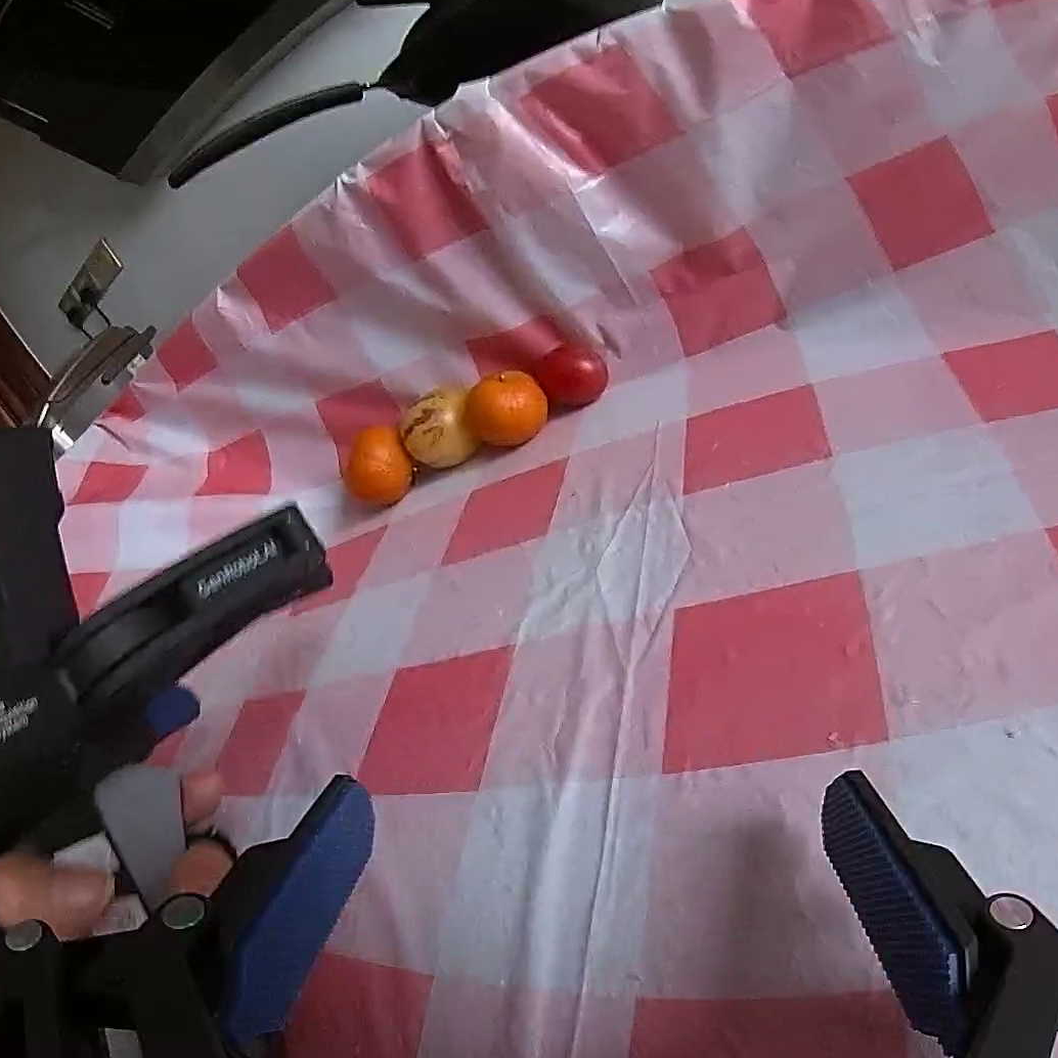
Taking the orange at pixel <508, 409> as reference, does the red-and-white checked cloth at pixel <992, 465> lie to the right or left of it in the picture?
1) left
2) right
2)
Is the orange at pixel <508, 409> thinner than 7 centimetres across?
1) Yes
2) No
1)
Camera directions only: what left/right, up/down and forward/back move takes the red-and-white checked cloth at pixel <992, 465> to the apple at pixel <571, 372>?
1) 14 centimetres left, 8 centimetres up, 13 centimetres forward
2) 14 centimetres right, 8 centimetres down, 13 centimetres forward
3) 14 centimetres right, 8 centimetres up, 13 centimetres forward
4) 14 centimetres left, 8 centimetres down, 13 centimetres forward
1)
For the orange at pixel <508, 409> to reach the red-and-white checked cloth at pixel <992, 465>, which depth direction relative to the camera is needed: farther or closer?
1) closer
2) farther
1)
